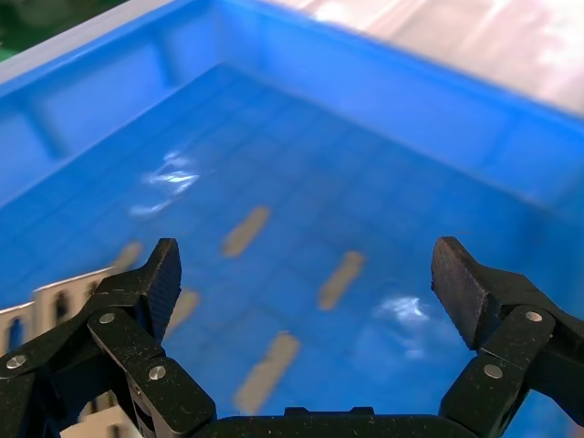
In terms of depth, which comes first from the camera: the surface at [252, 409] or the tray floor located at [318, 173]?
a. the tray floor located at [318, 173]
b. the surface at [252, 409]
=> b
